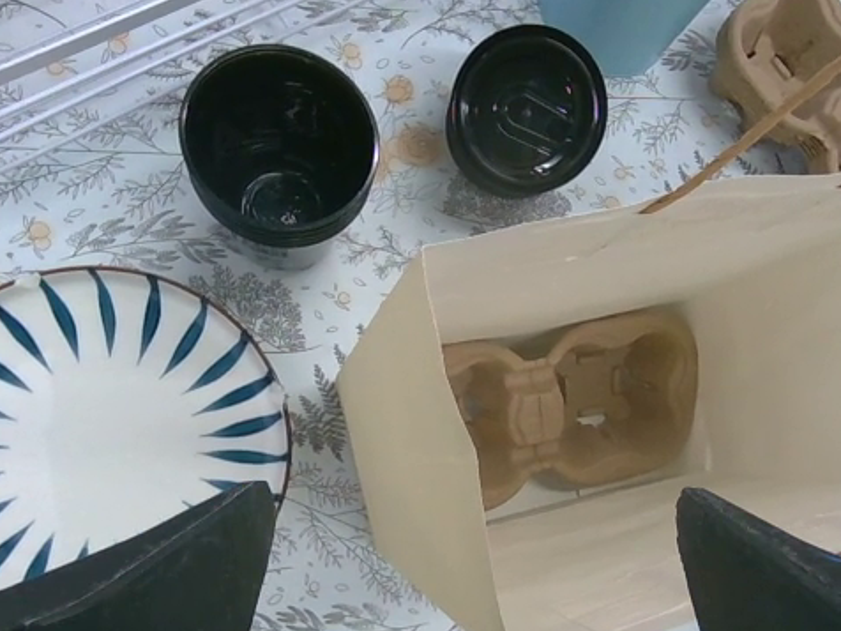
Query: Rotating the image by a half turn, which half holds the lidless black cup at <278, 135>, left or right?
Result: Right
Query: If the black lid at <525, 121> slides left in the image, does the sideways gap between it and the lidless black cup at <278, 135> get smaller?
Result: Yes
